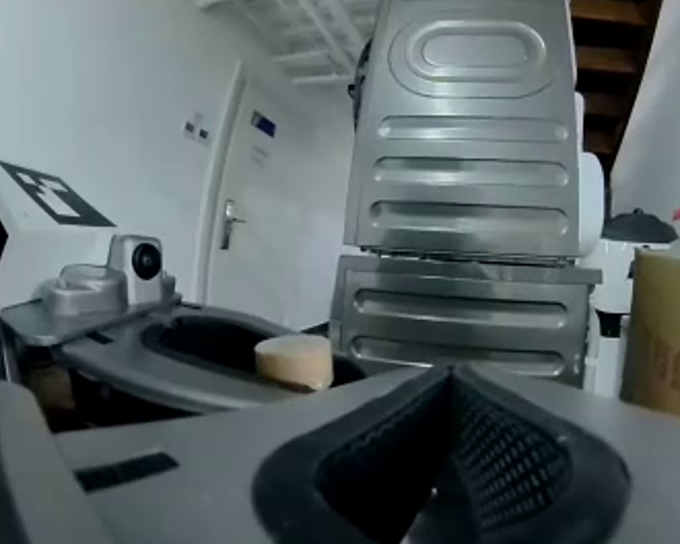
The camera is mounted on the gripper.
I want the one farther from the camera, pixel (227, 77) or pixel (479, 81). My answer is pixel (227, 77).
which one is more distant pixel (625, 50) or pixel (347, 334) Pixel (625, 50) is further away.
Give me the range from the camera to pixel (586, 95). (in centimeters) 119 centimetres from the camera.
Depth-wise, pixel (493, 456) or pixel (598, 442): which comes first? Pixel (598, 442) is closer to the camera.
